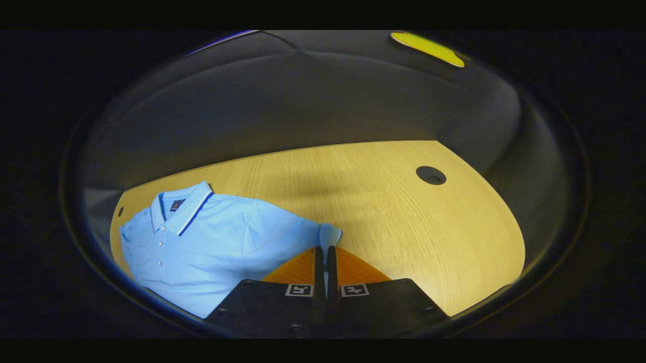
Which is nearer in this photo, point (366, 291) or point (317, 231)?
point (366, 291)

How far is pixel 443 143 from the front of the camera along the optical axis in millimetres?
324

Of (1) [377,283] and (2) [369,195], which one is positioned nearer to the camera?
(1) [377,283]

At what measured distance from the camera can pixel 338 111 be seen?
23.8 centimetres

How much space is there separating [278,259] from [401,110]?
368 millimetres

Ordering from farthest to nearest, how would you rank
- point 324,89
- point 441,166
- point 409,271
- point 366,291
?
point 441,166
point 324,89
point 409,271
point 366,291

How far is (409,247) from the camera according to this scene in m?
0.15

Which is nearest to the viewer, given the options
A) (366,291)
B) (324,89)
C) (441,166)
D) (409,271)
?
(366,291)

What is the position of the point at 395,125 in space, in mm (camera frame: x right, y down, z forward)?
(162, -172, 278)

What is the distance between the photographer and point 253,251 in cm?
15.1

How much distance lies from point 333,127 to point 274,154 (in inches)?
5.36

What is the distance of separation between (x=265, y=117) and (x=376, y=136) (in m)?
0.24

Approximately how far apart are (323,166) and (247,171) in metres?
0.15

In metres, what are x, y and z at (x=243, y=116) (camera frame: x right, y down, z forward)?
(-0.143, -0.155, 0.206)

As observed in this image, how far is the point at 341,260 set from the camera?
0.364 ft

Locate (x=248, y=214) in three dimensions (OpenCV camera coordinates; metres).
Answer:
(-0.101, 0.032, 0.187)

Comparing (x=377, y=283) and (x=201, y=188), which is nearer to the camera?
(x=377, y=283)

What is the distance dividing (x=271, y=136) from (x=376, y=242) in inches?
10.64

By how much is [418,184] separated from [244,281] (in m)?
0.27

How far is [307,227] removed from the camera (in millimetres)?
174

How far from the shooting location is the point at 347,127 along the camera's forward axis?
0.27 metres

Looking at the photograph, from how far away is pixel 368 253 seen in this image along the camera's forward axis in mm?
154

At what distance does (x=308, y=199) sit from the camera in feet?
0.70
